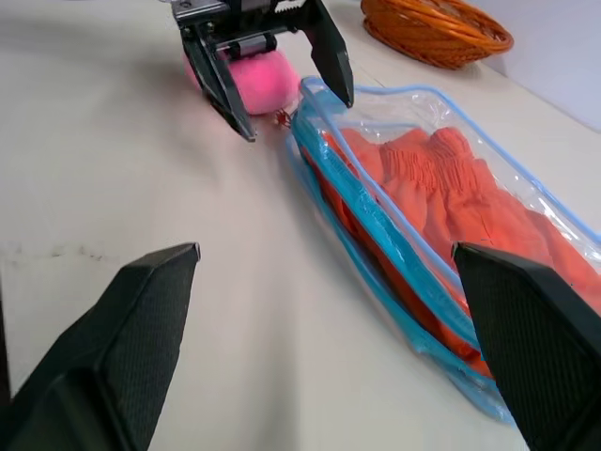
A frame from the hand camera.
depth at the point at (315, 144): 23.3 centimetres
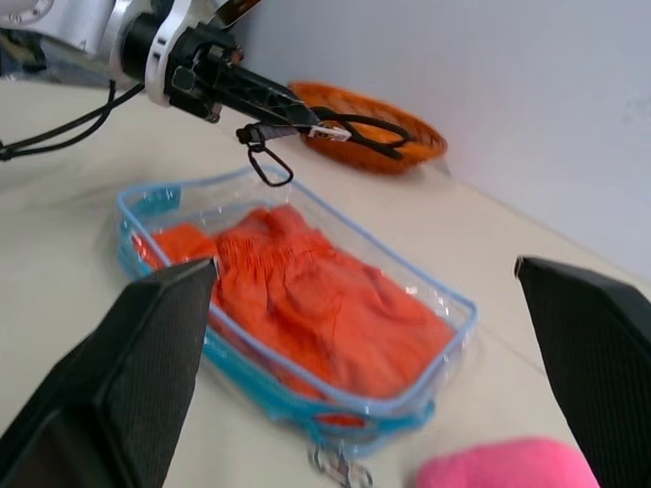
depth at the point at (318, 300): 31.3 centimetres
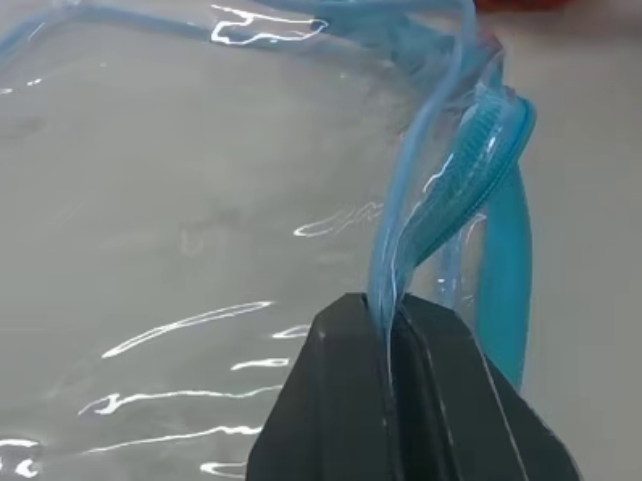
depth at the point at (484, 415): 6.5 centimetres
